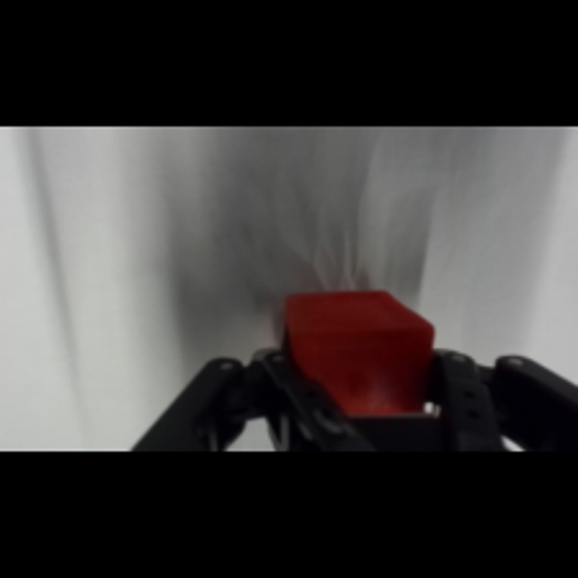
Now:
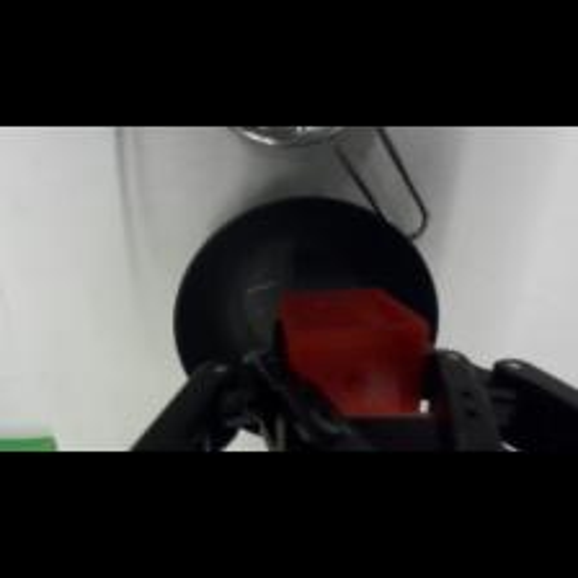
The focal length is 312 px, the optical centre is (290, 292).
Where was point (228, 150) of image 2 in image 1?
out of view
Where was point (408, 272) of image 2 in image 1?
out of view
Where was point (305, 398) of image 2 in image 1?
on the gripper
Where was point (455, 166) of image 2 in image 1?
out of view
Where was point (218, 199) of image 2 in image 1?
out of view
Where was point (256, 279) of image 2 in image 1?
out of view
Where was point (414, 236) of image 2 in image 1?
out of view
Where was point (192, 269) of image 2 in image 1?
out of view
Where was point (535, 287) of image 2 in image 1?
out of view
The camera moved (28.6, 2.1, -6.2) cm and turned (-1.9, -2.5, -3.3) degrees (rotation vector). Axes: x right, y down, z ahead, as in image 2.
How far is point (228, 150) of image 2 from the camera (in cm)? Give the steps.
Same point in image 1: out of view, so can't triangulate
Depth by eye ≈ 23.1 cm
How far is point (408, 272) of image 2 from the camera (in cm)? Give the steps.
Same point in image 1: out of view, so can't triangulate
Depth by eye ≈ 20.4 cm
